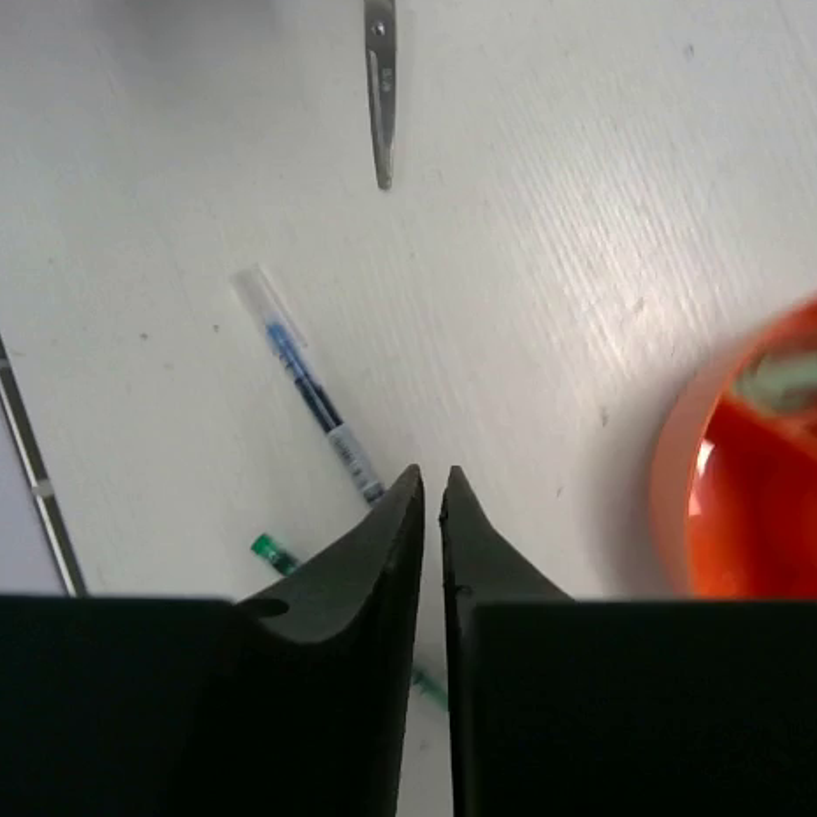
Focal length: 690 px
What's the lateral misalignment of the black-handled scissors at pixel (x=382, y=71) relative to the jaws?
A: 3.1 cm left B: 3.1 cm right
A

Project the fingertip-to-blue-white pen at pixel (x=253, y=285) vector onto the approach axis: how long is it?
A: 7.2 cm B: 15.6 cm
B

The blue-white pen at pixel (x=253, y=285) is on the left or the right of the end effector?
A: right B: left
B

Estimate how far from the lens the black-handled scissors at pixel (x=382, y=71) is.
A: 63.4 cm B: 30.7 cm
B

